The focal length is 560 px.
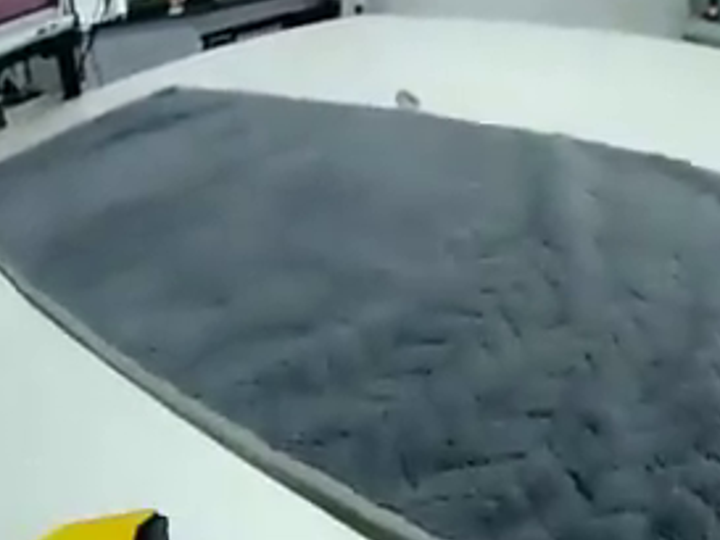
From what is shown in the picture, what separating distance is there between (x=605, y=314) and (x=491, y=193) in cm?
12.8

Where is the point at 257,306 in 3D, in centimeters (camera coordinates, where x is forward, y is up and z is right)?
(24.5, -1.6, -4.6)

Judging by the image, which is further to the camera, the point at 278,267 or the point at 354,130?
the point at 354,130

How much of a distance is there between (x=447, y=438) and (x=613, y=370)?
67 mm

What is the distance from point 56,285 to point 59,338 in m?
0.051

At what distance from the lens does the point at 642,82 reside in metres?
0.579

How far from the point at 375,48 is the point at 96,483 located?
0.767m

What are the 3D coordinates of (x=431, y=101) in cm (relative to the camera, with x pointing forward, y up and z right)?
(51.7, 16.3, 6.5)

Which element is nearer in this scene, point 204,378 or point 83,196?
point 204,378

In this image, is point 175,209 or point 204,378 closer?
point 204,378

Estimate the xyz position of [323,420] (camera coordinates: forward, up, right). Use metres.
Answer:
(0.183, -0.050, -0.013)

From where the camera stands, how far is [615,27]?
2.359m

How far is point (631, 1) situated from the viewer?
7.358 feet

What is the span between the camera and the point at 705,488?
0.427 ft

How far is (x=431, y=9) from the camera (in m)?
2.757

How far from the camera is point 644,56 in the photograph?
73.1cm

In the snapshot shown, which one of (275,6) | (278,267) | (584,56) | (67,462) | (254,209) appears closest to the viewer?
(67,462)

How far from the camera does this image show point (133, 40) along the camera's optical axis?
2.477 m

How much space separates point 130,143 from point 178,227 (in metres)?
0.225

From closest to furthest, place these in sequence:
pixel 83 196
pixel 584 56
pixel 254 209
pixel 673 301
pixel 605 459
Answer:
pixel 605 459 < pixel 673 301 < pixel 254 209 < pixel 83 196 < pixel 584 56

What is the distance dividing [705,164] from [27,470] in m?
0.445

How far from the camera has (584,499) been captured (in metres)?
0.138

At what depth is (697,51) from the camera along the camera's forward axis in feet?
2.668
